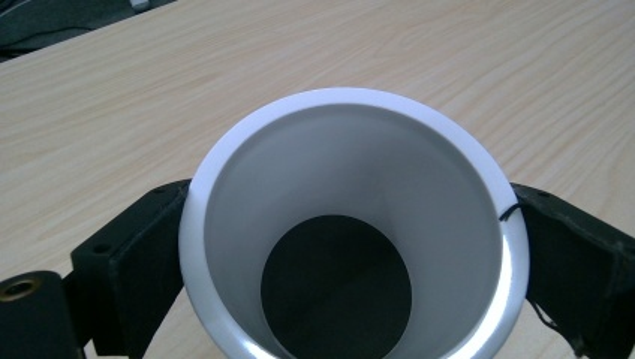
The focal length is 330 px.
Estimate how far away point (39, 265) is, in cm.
17.3
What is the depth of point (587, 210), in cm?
18.4
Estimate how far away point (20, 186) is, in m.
0.199
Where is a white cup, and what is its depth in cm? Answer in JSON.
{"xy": [351, 153], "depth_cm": 11.0}
